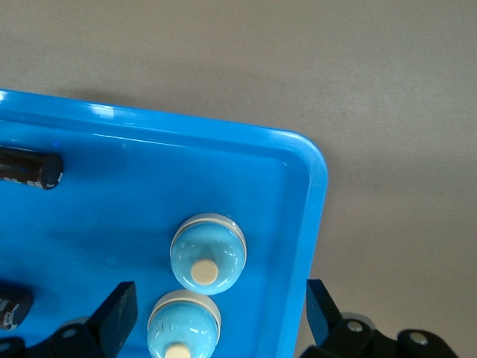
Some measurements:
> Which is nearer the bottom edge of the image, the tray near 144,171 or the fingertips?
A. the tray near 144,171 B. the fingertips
B.
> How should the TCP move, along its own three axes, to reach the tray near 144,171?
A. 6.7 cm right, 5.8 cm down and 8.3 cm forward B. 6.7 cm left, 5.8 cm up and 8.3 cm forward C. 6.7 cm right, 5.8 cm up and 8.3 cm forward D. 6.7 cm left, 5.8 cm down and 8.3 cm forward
B.
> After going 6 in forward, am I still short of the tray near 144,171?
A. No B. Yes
A.
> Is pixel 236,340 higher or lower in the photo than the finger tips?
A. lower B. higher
A.
